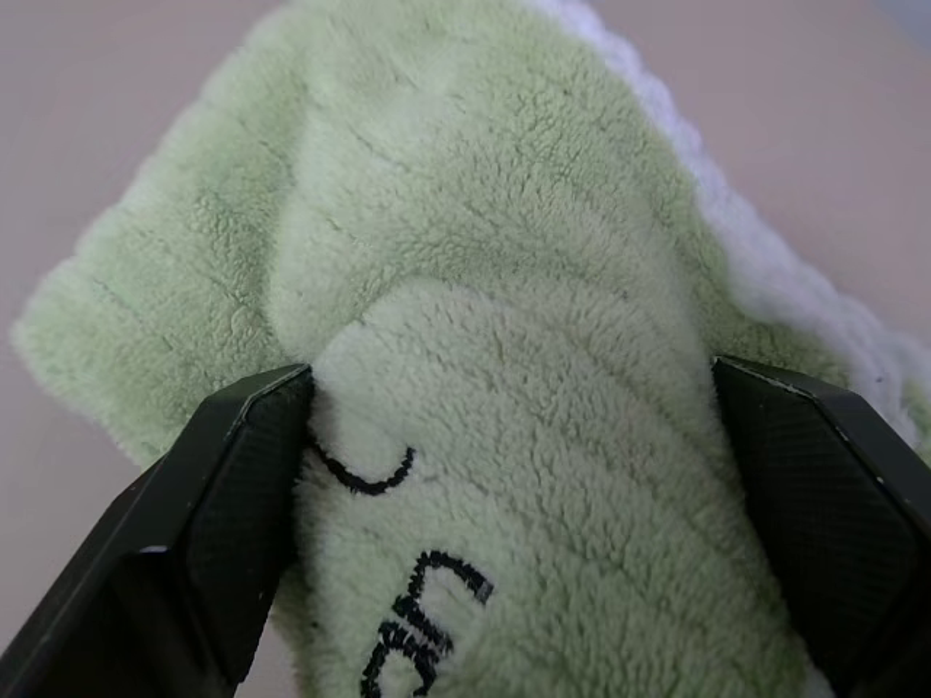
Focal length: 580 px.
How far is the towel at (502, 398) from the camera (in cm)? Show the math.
Real size: about 10.2 cm
Edge pixels: (275, 622), (725, 181)
Size in the image = sqrt((725 - 275)^2 + (622 - 181)^2) = 630 px
Depth = focal length * real size / size in the image = 580 * 10.2 / 630 = 9.4 cm
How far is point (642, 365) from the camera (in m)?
0.082
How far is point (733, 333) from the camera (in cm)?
9.2
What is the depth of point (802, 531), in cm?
7.1
